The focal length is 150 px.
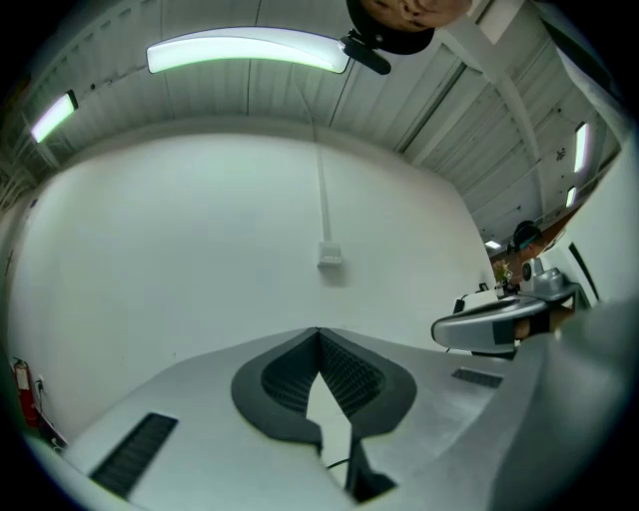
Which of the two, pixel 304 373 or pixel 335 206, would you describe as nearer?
pixel 304 373

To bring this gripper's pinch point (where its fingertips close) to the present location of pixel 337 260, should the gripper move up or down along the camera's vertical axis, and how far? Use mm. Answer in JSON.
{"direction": "up", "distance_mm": 34}

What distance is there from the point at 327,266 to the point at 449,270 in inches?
32.97

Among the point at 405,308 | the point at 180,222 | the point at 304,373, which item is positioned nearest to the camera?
the point at 304,373

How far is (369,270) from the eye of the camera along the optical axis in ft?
1.98

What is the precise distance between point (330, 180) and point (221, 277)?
2.289 feet

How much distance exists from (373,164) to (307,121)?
2.207 feet

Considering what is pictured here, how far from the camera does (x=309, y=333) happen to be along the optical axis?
9.5 cm

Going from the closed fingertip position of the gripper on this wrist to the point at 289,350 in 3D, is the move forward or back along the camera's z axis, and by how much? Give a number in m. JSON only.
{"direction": "back", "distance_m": 0.038}

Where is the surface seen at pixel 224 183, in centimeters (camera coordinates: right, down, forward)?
(-43.1, -32.9, 57.9)

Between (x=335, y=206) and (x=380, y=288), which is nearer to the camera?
(x=380, y=288)

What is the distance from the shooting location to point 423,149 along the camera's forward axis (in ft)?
3.66

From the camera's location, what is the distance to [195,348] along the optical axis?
0.33m

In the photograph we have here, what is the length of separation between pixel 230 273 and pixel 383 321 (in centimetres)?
58.0

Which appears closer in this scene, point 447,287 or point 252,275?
point 252,275

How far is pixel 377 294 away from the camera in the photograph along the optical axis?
56.8 centimetres

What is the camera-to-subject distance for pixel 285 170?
70.6 cm

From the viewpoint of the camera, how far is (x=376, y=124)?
42.17 inches

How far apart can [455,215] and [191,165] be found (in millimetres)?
2099

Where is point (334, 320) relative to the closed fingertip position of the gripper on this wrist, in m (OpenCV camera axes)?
(0.045, 0.167, 0.372)

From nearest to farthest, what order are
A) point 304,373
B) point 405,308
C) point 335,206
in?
point 304,373, point 405,308, point 335,206

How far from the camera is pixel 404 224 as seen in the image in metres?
0.80

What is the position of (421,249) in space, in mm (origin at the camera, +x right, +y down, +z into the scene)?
(586, -38, 765)

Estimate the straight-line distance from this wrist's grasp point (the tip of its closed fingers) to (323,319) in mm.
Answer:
398

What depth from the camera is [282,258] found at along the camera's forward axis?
1.705ft

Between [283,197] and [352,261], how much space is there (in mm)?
411

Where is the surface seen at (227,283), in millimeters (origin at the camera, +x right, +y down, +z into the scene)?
(-295, 91, 435)
